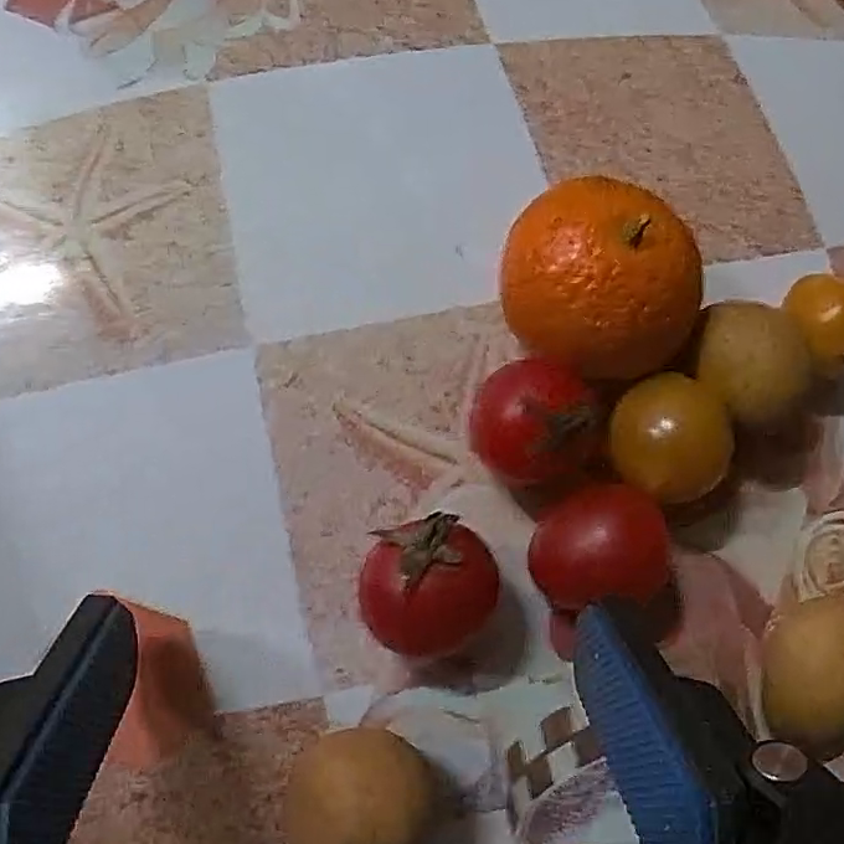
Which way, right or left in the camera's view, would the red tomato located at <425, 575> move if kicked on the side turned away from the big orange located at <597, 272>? Right
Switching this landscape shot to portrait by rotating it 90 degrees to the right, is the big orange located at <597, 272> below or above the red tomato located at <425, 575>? Below
